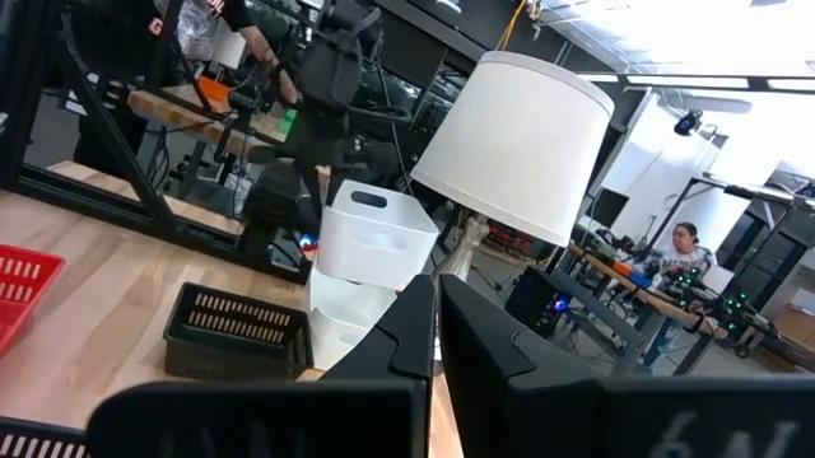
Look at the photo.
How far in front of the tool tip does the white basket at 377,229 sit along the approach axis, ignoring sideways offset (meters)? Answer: 0.328 m
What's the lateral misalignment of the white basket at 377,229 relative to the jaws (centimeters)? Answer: left: 4.0 cm
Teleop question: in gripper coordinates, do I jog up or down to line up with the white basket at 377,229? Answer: down
